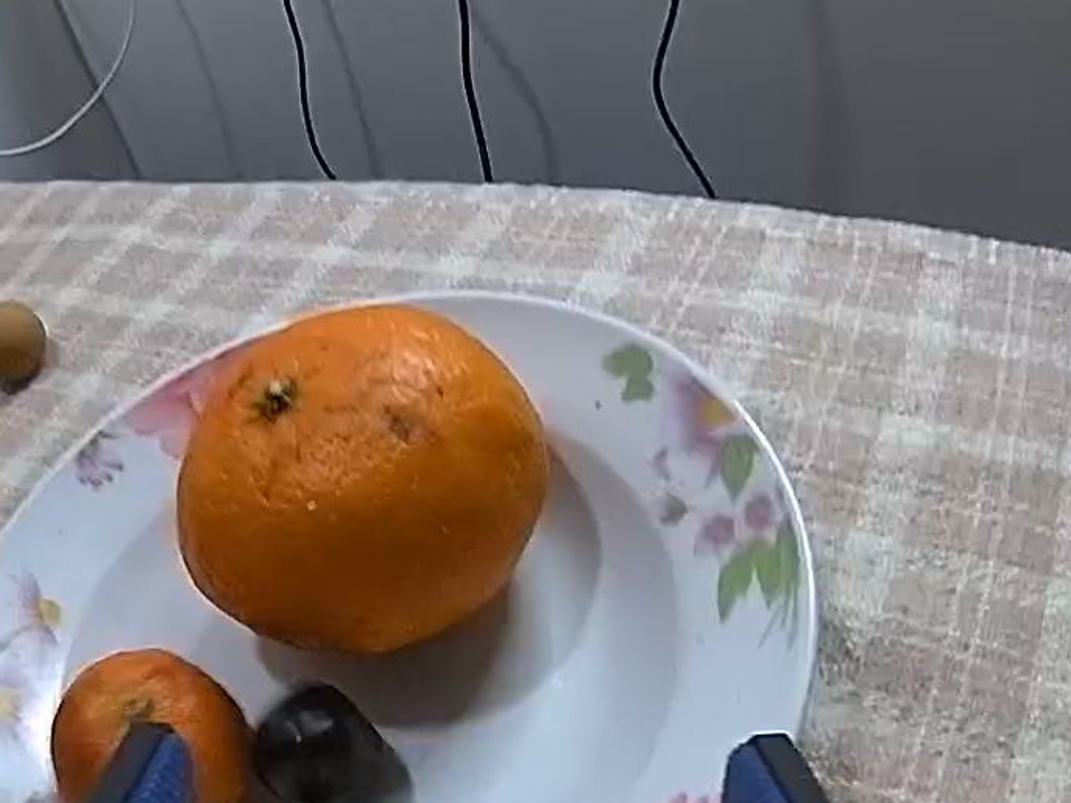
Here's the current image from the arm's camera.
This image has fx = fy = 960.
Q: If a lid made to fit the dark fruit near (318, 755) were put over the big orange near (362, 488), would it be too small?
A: yes
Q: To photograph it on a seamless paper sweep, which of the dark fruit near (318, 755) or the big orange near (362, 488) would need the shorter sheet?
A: the dark fruit
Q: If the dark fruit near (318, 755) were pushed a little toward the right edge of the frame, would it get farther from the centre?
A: no
